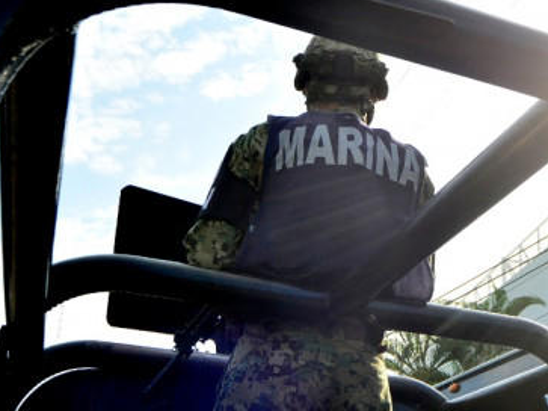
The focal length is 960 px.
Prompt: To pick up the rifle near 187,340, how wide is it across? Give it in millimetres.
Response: around 64 millimetres

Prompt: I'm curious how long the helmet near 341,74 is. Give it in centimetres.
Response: around 29.3 centimetres

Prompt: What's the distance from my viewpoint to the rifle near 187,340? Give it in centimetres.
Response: around 263.2 centimetres

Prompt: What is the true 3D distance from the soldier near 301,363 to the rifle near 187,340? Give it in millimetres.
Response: around 414 millimetres

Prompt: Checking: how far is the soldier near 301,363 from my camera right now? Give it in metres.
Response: around 2.396 metres

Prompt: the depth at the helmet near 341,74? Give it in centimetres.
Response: around 277.5 centimetres

